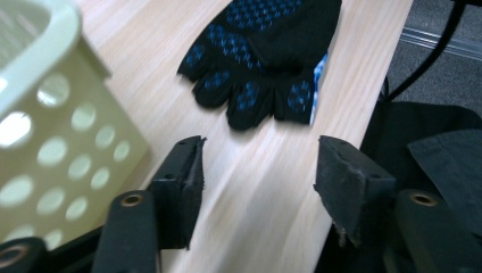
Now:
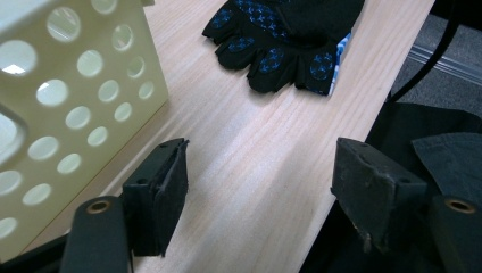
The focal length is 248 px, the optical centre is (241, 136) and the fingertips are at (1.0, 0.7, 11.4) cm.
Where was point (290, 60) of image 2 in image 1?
[267, 93]
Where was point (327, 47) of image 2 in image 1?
[304, 75]
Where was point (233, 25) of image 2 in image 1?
[207, 61]
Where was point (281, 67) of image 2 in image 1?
[258, 102]
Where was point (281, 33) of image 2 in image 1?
[256, 62]
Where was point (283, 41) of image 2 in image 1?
[259, 72]
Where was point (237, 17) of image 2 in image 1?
[209, 52]
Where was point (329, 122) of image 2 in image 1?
[312, 154]
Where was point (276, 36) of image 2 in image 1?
[252, 68]
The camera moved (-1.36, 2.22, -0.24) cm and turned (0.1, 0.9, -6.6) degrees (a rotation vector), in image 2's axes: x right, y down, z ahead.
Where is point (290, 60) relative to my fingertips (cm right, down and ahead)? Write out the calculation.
Same point in image 1: (267, 93)
Lens distortion: small
Corrected for the turn = (267, 93) rotated by (-0.1, -0.9, 6.6) degrees = (268, 97)
Disparity in y = 97 − 60 = 37 px
Pixels from centre = 97 − 136 = -39 px
Depth = (focal length × move down − pixels from centre × move ahead) / disparity = (248 × 2.22 − (-39) × (-0.24)) / 37 = (550.56 − 9.36) / 37 = 541.2 / 37 = 14.6 cm
Right of the camera = (x − centre x) × depth / focal length = (290 − 241) × 14.6 / 248 = 2.9 cm
Down from the camera = (y − centre y) × depth / focal length = (60 − 136) × 14.6 / 248 = -4.5 cm
From the fingertips = (right, down, depth) − fingertips = (2.9, -4.5, 14.6) − (1.0, 0.7, 11.4) = (1.9, -5.2, 3.2) cm
Is that point where the fingertips would close? no
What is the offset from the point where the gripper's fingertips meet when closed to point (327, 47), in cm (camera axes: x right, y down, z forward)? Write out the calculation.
Same point in image 1: (304, 75)
Lens distortion: small
Corrected for the turn = (304, 75) rotated by (-0.1, -0.9, 6.6) degrees = (306, 83)
Disparity in y = 83 − 47 = 36 px
Pixels from centre = 83 − 136 = -53 px
Depth = (focal length × move down − pixels from centre × move ahead) / disparity = (248 × 2.22 − (-53) × (-0.24)) / 36 = (550.56 − 12.72) / 36 = 537.84 / 36 = 14.9 cm
Right of the camera = (x − centre x) × depth / focal length = (327 − 241) × 14.9 / 248 = 5.2 cm
Down from the camera = (y − centre y) × depth / focal length = (47 − 136) × 14.9 / 248 = -5.3 cm
From the fingertips = (right, down, depth) − fingertips = (5.2, -5.3, 14.9) − (1.0, 0.7, 11.4) = (4.2, -6.0, 3.5) cm
Is that point where the fingertips would close? no
